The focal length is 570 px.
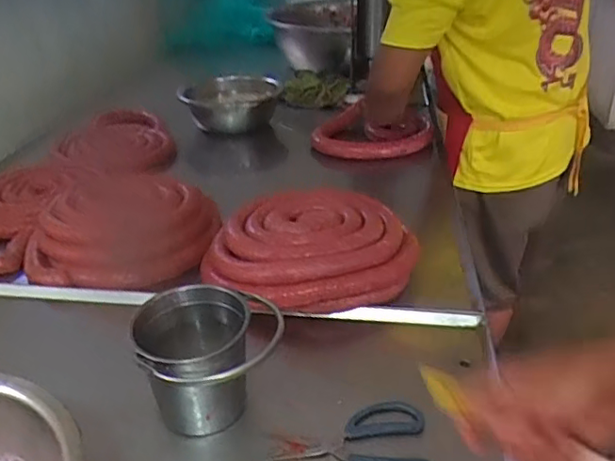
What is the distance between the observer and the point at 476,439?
46.1 centimetres

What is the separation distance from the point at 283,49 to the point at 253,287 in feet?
3.715

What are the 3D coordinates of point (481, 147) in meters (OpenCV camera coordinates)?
(0.390, -0.186, 1.279)

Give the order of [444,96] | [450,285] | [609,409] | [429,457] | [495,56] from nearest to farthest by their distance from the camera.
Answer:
1. [609,409]
2. [429,457]
3. [495,56]
4. [444,96]
5. [450,285]

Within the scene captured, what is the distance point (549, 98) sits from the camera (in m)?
1.186

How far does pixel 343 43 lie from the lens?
149.3 centimetres

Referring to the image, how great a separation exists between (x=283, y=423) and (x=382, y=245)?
12.67 inches

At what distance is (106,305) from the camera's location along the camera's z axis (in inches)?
34.07

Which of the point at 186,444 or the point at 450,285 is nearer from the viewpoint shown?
the point at 186,444

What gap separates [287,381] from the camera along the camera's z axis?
711 mm

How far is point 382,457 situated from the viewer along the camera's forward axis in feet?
2.106

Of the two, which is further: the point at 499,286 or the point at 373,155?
the point at 499,286

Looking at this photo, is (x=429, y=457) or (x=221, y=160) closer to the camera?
(x=429, y=457)

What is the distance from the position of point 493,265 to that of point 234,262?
32.21 inches

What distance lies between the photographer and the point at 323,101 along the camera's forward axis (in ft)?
5.138

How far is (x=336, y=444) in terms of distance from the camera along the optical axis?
0.656 meters

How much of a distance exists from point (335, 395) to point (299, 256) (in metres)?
0.219

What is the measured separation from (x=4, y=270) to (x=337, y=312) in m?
0.560

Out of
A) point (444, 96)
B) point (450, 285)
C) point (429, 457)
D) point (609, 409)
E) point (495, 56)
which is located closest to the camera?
point (609, 409)

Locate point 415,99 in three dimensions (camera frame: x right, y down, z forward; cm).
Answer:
(32.4, -39.3, 170.9)

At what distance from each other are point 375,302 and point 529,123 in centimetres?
61.1

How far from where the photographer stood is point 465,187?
134.3 cm

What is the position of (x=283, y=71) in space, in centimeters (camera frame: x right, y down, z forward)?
(-7.8, -52.8, 190.3)
